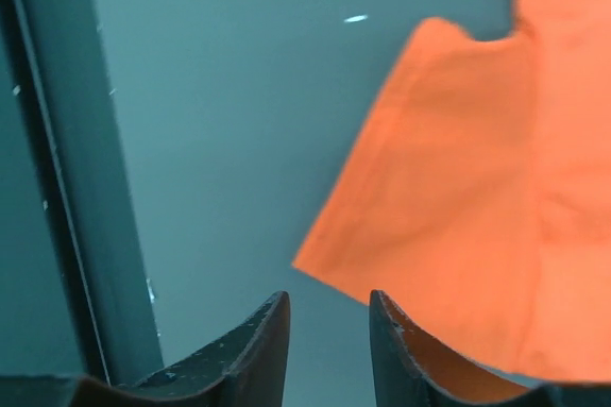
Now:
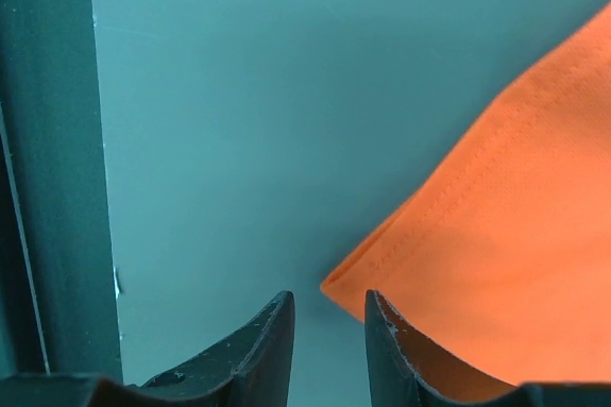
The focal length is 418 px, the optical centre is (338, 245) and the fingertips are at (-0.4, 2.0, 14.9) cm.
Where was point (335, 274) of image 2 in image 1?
[299, 251]
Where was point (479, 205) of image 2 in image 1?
[385, 181]
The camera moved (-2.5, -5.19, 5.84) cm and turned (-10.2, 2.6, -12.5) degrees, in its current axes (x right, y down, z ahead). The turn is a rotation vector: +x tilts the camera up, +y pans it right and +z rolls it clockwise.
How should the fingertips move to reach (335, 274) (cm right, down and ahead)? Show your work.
Same point in image 1: (299, 251)
Lens distortion: small
With the camera's turn undone = (299, 251) rotated by (10.2, -2.6, 12.5) degrees = (287, 165)
Parallax in y = 165 - 274 = -109 px
Pixels from centre = 165 - 245 = -80 px
Depth = (focal length · move down - pixels from centre · move ahead) / parallax = (418 · (-5.19) - (-80) · 5.84) / (-109) = (-2169.42 - (-467.2)) / (-109) = -1702.22 / (-109) = 15.6 cm
Right of the camera = (x - centre x) · depth / focal length = (335 - 338) · 15.6 / 418 = -0.1 cm
Down from the camera = (y - centre y) · depth / focal length = (274 - 245) · 15.6 / 418 = 1.1 cm
From the fingertips = (right, down, depth) - fingertips = (-0.1, 1.1, 15.6) - (-0.4, 2.0, 14.9) = (0.3, -0.9, 0.7) cm
Would closing now pinch that exact spot? maybe
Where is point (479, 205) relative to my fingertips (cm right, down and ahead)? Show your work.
Same point in image 1: (385, 181)
Lens distortion: small
With the camera's turn undone = (385, 181) rotated by (10.2, -2.6, 12.5) degrees = (389, 113)
Parallax in y = 113 - 205 = -92 px
Pixels from centre = 113 - 245 = -132 px
Depth = (focal length · move down - pixels from centre · move ahead) / parallax = (418 · (-5.19) - (-132) · 5.84) / (-92) = (-2169.42 - (-770.88)) / (-92) = -1398.54 / (-92) = 15.2 cm
Right of the camera = (x - centre x) · depth / focal length = (479 - 338) · 15.2 / 418 = 5.1 cm
Down from the camera = (y - centre y) · depth / focal length = (205 - 245) · 15.2 / 418 = -1.5 cm
From the fingertips = (right, down, depth) - fingertips = (5.1, -1.5, 15.2) - (-0.4, 2.0, 14.9) = (5.5, -3.5, 0.3) cm
Would closing now pinch that exact spot? no
